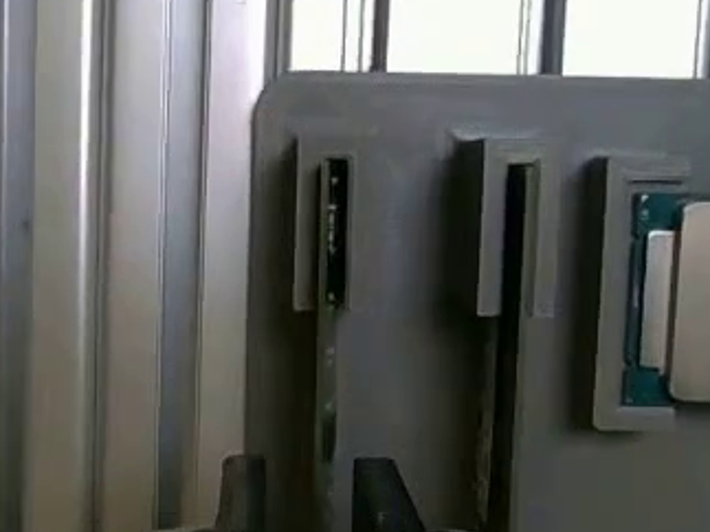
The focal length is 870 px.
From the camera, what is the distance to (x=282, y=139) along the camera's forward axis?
0.20 meters

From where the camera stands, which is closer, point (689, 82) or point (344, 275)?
point (344, 275)

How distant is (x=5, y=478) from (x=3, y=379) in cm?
2.5

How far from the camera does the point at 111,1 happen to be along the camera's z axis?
0.20 meters

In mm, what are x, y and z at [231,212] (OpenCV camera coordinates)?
(-29, -13, 199)

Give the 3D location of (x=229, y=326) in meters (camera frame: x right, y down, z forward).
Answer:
(-0.030, 0.014, 0.201)

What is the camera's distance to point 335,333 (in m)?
0.19

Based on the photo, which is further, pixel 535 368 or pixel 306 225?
pixel 535 368

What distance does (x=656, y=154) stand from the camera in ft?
0.64

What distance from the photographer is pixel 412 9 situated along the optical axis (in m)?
0.20

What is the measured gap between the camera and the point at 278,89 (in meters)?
0.19

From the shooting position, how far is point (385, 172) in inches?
7.69

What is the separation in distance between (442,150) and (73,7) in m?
0.09

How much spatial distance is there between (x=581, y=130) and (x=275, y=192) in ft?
0.23

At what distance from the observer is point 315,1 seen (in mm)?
198

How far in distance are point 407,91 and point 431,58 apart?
0.45 inches

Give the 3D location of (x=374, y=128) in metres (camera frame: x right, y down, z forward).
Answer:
(0.004, -0.031, 0.194)

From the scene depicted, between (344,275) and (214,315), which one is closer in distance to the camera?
(344,275)

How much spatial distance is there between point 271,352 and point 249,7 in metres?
0.08

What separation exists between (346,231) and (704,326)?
78 millimetres

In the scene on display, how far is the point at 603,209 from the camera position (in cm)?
19.0
